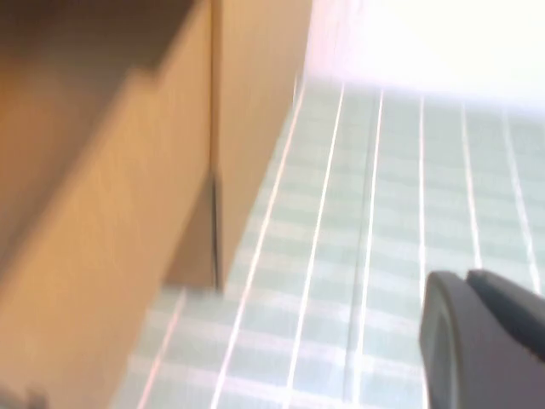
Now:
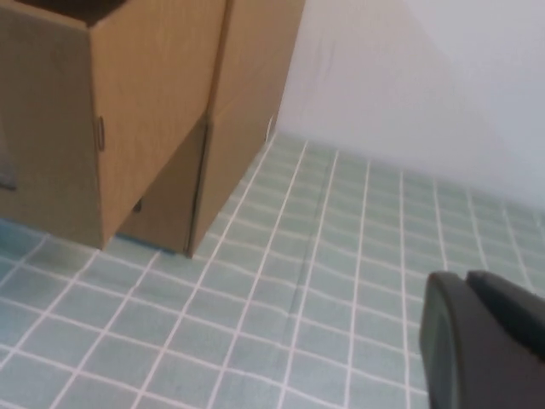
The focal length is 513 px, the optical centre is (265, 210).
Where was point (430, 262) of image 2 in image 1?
[511, 241]
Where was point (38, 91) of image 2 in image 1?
out of view
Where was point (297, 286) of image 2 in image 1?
[351, 313]
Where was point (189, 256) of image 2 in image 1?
[220, 291]
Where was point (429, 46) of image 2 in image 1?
out of view
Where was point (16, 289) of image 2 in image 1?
hidden
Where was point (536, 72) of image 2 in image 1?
out of view
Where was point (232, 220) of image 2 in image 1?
[266, 227]
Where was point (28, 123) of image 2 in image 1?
out of view
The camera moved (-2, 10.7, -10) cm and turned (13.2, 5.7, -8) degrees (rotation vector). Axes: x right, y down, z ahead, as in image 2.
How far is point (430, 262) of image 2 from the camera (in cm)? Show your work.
Match in image 1: (511, 241)
Lens distortion: small
With the camera's turn undone = (511, 241) rotated by (-13.2, -5.7, 8) degrees = (446, 391)
Shift in y = 391 - 262 = 129 px
Pixels from centre = 391 - 210 = 181 px
Depth = (focal length * move down - pixels from centre * move ahead) / shift = (513 * 10.7 - 181 * (-10)) / 129 = (5489.1 - (-1810)) / 129 = 7299.1 / 129 = 56.6 cm
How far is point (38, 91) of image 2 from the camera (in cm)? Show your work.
Match in image 1: out of view, so can't triangulate
Depth by eye: about 22.0 cm
